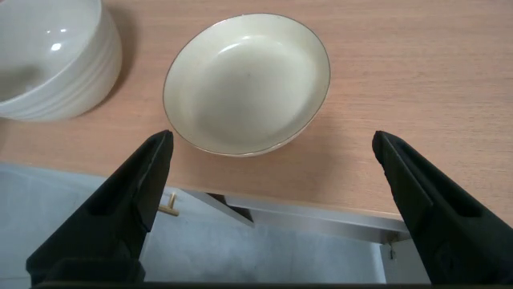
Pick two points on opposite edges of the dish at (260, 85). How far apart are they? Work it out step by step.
Physical size ≈ 14.7 cm
Endpoints: (164, 85), (329, 85)
Size in the image = 329 - 164 = 165 px
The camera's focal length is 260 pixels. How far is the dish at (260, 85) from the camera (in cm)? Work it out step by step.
Distance = focal length × physical size / size in the image = 260 × 14.7 / 165 = 23.2 cm
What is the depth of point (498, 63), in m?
0.204
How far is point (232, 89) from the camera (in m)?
0.250
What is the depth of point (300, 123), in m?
0.208
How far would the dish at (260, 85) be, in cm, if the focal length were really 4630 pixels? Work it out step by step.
Distance = focal length × physical size / size in the image = 4630 × 14.7 / 165 = 412.5 cm
